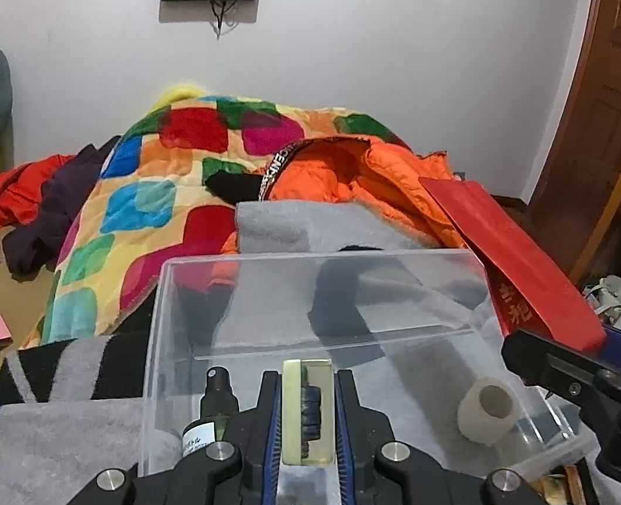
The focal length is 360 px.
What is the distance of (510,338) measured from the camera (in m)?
0.13

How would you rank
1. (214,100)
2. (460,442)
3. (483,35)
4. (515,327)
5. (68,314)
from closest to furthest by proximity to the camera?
(515,327), (460,442), (68,314), (214,100), (483,35)

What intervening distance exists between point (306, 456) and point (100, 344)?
207mm

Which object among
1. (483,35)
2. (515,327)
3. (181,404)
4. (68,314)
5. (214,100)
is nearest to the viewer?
(515,327)

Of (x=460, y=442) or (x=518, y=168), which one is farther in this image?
(x=518, y=168)

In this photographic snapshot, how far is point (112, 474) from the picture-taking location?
60 mm

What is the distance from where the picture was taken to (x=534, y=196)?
2140 mm

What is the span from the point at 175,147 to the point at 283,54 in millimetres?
1053

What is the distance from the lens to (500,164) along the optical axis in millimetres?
2088

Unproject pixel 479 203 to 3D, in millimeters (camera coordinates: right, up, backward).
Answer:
(91, 28, -181)

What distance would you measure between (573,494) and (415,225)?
0.39 metres

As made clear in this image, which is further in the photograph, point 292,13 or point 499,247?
point 292,13

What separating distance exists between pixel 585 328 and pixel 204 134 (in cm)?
74.9

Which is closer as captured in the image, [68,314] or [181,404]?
[181,404]

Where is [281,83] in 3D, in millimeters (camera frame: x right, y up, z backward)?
(-132, 792, -1551)

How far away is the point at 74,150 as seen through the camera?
1442 mm

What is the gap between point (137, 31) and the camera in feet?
4.00

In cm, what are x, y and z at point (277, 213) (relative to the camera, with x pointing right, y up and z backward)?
(-3.6, 4.3, -39.2)

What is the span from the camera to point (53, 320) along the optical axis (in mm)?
401

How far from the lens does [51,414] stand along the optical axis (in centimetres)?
16.6

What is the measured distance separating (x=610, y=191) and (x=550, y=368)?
2.16 m

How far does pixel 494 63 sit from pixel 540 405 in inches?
80.34

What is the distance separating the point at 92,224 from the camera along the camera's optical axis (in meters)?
0.53
